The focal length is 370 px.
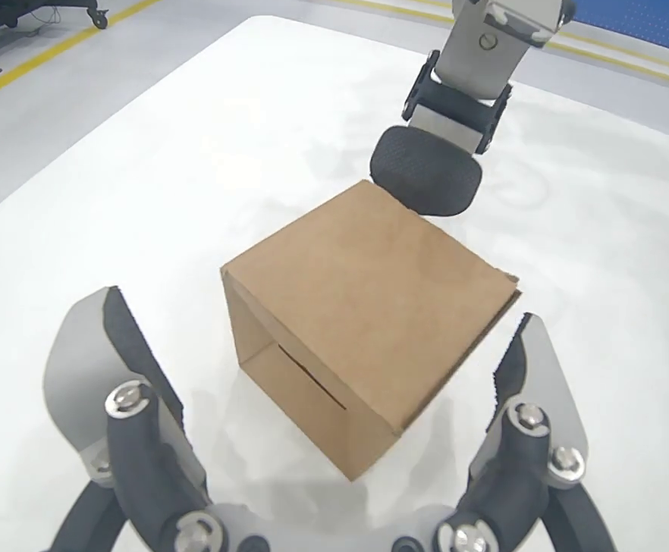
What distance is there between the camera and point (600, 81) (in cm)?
213.1

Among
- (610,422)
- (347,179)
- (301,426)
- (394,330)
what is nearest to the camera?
(394,330)

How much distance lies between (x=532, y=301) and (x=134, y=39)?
2.391 metres

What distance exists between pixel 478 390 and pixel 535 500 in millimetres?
138

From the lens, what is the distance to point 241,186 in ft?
0.913

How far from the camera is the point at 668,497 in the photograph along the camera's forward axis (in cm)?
16.8

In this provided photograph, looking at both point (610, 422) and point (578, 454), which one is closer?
point (578, 454)

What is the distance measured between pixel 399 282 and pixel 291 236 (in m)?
0.044

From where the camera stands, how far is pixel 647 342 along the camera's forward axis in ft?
0.766

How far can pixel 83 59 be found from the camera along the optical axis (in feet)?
5.624

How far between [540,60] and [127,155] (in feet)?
8.872

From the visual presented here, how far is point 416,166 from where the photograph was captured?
207 millimetres

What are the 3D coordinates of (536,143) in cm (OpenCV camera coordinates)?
(21.1, -13.8, 38.0)

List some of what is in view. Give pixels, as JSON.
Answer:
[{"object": "thin dark slit", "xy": [312, 377]}]

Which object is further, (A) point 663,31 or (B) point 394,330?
(A) point 663,31

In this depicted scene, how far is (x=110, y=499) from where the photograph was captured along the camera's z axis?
0.231 ft

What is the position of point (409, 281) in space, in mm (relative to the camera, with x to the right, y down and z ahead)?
(27, 2, 131)

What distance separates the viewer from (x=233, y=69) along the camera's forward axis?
1.295ft
